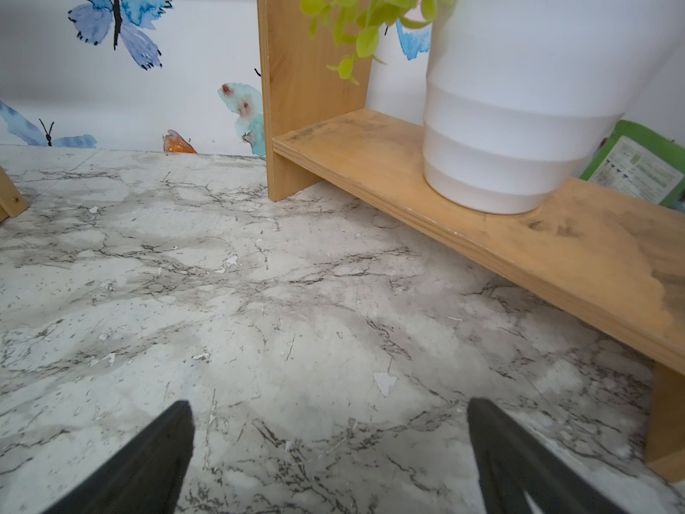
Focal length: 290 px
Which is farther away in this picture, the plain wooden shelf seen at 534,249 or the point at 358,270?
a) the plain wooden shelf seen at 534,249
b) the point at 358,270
b)
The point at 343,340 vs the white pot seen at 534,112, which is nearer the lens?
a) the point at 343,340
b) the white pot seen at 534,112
b)
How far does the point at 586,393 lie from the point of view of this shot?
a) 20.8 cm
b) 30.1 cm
a)
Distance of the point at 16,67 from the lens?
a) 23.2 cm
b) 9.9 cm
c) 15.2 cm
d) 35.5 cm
d)
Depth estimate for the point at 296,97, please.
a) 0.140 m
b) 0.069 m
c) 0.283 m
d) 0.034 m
c)
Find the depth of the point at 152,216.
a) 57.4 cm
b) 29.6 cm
b)
